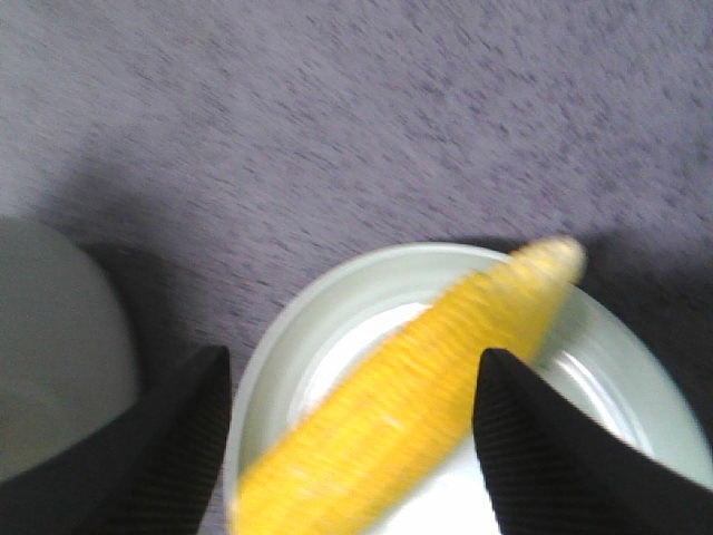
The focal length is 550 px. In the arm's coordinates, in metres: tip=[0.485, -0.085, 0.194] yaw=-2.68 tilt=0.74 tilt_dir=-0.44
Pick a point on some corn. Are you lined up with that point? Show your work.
Corn: at (399, 412)
Going straight down, the gripper lands at: (475, 377)
Gap right in the image ≈ -0.028 m
Gap up in the image ≈ -0.014 m
Image right, in the arm's axes = (cos(yaw), sin(yaw)) = (cos(-2.68), sin(-2.68)) = (-0.895, -0.445)
Image up, in the arm's axes = (-sin(yaw), cos(yaw)) = (0.445, -0.895)
Move = gap right · image right + gap up · image up = -0.028 · (-0.895, -0.445) + (-0.014) · (0.445, -0.895) = (0.019, 0.025) m
Target = tip + move = (0.485, -0.085) + (0.019, 0.025) = (0.504, -0.060) m
Distance to move = √(0.019² + 0.025²) = 0.031 m
Lined up (within 0.02 m)? 0.031 ≥ 0.02, so no
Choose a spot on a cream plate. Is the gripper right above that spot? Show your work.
Cream plate: at (593, 359)
Going straight down, the gripper lands at: (475, 377)
Gap right in the image ≈ 0.037 m
Gap up in the image ≈ 0.007 m
Image right, in the arm's axes = (cos(yaw), sin(yaw)) = (cos(-2.68), sin(-2.68)) = (-0.895, -0.445)
Image up, in the arm's axes = (-sin(yaw), cos(yaw)) = (0.445, -0.895)
Move = gap right · image right + gap up · image up = 0.037 · (-0.895, -0.445) + 0.007 · (0.445, -0.895) = (-0.030, -0.023) m
Target = tip + move = (0.485, -0.085) + (-0.030, -0.023) = (0.455, -0.108) m
Distance to move = √((-0.030)² + (-0.023)²) = 0.038 m
Lined up (within 0.02 m)? 0.038 ≥ 0.02, so no
